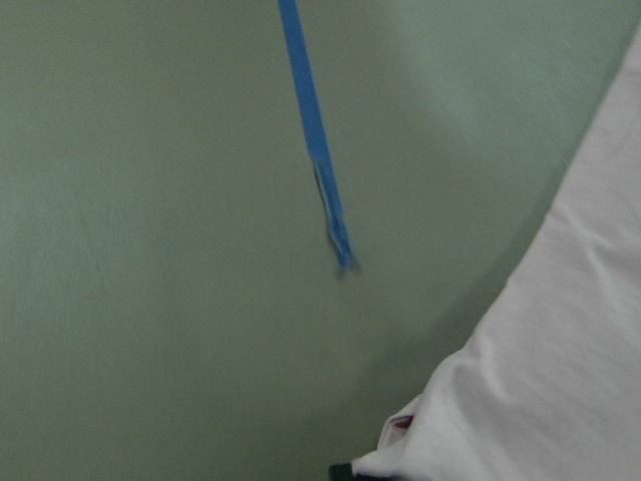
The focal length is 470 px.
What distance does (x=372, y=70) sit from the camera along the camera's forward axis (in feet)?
0.777

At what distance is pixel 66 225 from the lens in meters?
0.234

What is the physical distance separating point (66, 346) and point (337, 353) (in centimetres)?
12.4

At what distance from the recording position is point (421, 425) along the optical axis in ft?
0.541

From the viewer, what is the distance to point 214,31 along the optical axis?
26.3cm

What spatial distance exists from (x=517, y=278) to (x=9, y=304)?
23.3 centimetres

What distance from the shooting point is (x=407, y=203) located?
208mm

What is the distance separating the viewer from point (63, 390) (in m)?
0.204

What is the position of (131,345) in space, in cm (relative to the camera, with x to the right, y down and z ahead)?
(-8.4, 4.5, 20.6)

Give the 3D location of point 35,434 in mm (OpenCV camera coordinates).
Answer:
(-122, 82, 199)

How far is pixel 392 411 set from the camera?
179 millimetres

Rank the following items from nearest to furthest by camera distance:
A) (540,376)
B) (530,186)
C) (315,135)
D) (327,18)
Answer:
(540,376) → (530,186) → (315,135) → (327,18)

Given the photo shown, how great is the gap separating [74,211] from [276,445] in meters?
0.153

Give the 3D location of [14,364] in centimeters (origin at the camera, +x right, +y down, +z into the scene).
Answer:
(-14.0, 5.5, 21.2)

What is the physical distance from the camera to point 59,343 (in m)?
0.212

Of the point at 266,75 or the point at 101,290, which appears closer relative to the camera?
the point at 101,290

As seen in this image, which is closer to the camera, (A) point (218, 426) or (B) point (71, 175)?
(A) point (218, 426)

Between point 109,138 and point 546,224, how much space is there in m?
0.219

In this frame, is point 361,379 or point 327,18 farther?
point 327,18

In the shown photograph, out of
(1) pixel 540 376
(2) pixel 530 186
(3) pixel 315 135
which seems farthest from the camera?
(3) pixel 315 135

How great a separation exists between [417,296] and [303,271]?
0.050 meters

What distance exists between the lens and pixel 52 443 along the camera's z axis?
7.72 inches

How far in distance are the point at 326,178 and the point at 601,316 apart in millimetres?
127
